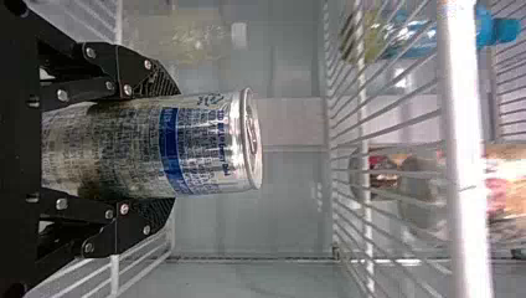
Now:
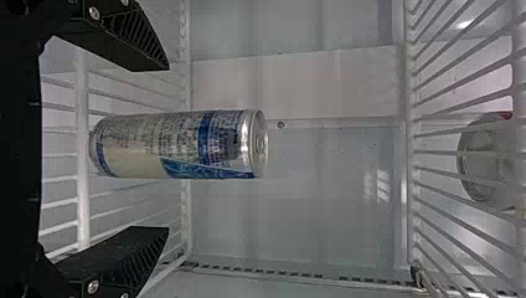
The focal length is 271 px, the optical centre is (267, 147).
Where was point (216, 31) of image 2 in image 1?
[194, 79]
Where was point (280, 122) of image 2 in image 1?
hidden
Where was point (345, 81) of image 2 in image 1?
[288, 120]
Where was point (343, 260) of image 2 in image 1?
[289, 247]
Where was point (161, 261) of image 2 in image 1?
[151, 255]
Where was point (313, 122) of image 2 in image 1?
[266, 148]
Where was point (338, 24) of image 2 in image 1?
[283, 80]
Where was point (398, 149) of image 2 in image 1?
[325, 167]
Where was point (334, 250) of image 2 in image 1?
[283, 240]
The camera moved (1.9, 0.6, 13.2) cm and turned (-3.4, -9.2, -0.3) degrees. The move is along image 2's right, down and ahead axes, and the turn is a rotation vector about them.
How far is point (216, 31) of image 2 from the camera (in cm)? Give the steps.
In image 1: (194, 79)
Lens distortion: small
With the camera's turn undone = (194, 79) rotated by (3.4, 9.2, 0.3) degrees = (239, 64)
Shift in y = 64 − 31 = 33 px
Pixels from centre = 64 − 147 = -83 px
Depth = (focal length × move down − pixels from centre × move ahead) ÷ shift = (271 × 0.6 − (-83) × 13.2) ÷ 33 = (162.6 − (-1095.6)) ÷ 33 = 1258.2 ÷ 33 = 38.1 cm
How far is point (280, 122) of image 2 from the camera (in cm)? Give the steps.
In image 1: hidden, so can't triangulate
Estimated depth ≈ 35.3 cm
